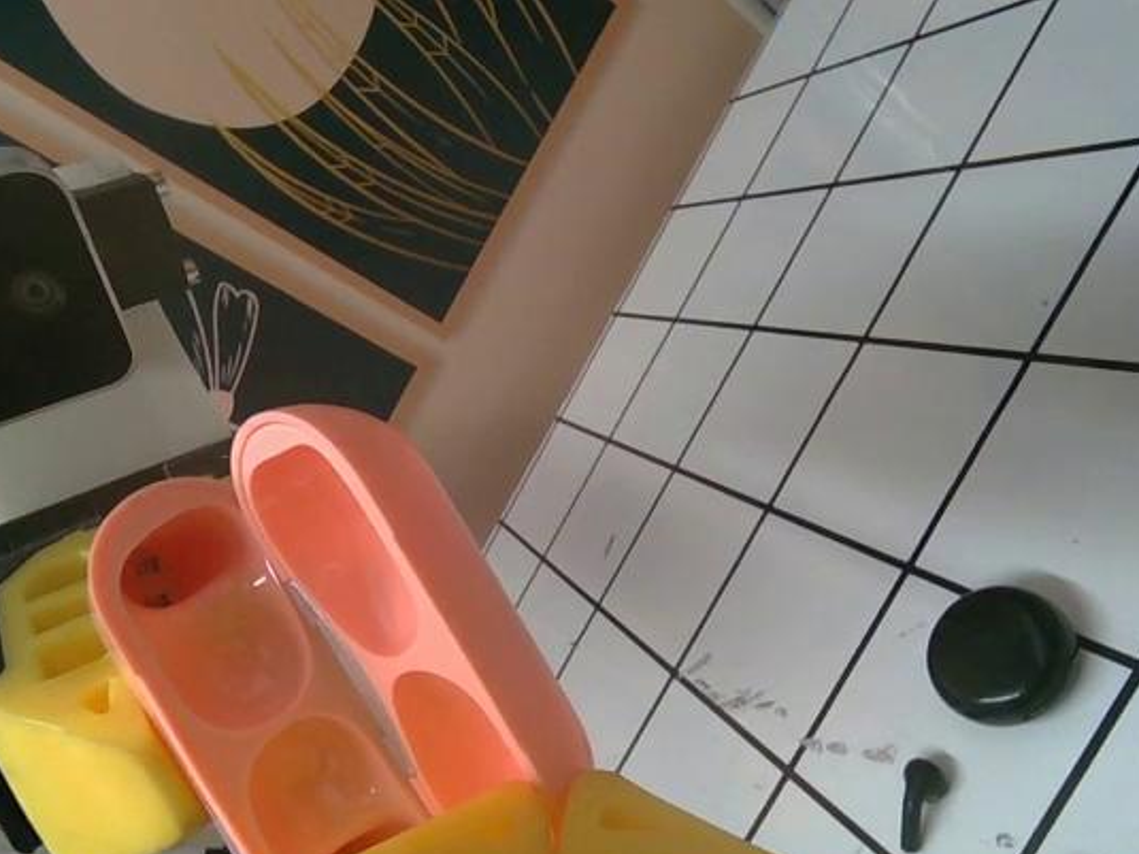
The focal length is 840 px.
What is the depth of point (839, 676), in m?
0.357
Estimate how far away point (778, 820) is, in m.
0.352
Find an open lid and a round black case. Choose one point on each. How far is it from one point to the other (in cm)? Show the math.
Open lid: pixel (399, 576), depth ~ 9.0 cm
Round black case: pixel (1005, 657), depth ~ 28.1 cm
Difference across the image ~ 17.8 cm
Depth difference = 28.1 - 9.0 = 19.1 cm
Total distance = sqrt(difference across the image**2 + depth difference**2) = sqrt(17.8**2 + 19.1**2) = 26.1 cm
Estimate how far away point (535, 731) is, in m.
0.083
